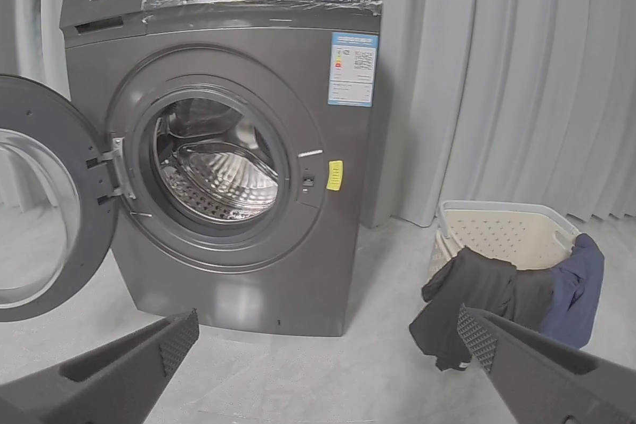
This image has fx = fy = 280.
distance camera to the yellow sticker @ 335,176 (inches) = 19.1
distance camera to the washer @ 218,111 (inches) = 29.2
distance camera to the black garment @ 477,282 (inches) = 18.3
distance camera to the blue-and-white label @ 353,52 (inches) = 15.8
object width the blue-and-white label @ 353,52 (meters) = 0.070
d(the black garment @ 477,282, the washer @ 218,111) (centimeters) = 75.5
